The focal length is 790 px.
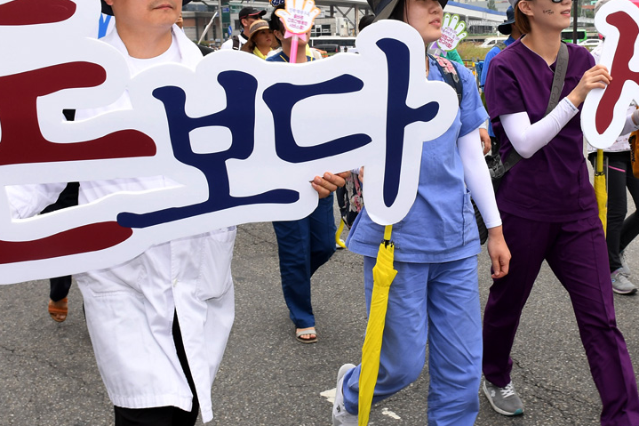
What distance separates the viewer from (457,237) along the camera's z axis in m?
2.59

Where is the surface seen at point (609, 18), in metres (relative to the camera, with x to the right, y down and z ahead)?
(1.05, -0.71, 2.80)

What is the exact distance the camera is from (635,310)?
4.51 metres

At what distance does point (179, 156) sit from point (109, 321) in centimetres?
47

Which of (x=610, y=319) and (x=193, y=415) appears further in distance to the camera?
(x=610, y=319)

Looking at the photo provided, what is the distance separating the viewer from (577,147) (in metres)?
2.92

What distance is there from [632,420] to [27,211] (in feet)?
7.03

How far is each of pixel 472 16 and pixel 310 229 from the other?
73887 mm

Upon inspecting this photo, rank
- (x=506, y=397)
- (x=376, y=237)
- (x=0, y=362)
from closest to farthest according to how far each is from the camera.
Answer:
(x=376, y=237)
(x=506, y=397)
(x=0, y=362)

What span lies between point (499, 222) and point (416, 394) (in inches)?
44.7

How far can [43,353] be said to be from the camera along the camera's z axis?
431cm

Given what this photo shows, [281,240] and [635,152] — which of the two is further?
[281,240]

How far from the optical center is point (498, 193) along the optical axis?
3.06 meters

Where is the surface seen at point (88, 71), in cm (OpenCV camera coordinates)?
(-56, -34, 195)

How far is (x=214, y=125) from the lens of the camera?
6.97 ft

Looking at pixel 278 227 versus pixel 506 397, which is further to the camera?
pixel 278 227

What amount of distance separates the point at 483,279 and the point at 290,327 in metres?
1.50

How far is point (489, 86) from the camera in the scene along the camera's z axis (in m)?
3.02

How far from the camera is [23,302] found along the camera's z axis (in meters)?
5.25

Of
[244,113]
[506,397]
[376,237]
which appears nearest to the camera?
[244,113]

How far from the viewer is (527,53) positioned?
117 inches

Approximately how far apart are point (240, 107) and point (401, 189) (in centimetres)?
57

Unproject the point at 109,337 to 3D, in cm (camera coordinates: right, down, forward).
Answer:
(-54, 32, 211)
